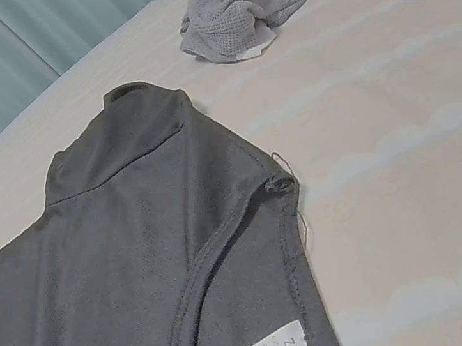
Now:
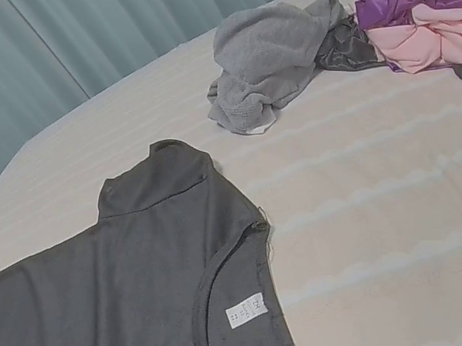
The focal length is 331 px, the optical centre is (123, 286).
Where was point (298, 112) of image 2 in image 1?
[306, 22]
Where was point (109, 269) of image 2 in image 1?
[53, 279]
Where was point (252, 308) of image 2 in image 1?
out of view
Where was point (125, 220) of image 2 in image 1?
[77, 204]
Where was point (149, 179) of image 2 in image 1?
[105, 142]
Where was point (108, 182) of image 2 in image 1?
[57, 156]
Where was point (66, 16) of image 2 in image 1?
out of view
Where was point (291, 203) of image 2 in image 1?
[329, 142]
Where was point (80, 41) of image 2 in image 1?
[45, 17]
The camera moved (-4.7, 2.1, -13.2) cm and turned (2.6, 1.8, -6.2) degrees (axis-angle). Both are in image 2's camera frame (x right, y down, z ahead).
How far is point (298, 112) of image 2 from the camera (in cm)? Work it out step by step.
Same point in image 1: (306, 22)
Lens distortion: too large to triangulate
Depth ≈ 37.2 cm
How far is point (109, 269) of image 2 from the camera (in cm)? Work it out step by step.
Same point in image 1: (53, 279)
Lens distortion: small
Corrected for the turn = (53, 279) rotated by (-2.6, -1.8, 6.2) degrees = (42, 286)
Disparity in x = 42 - 109 = -67 px
Pixels from centre = 42 - 123 = -81 px
Depth = (focal length × move right - pixels from centre × move ahead) / disparity = (331 × (-4.7) - (-81) × (-13.2)) / (-67) = (-1555.7 - 1069.2) / (-67) = -2624.9 / (-67) = 39.2 cm
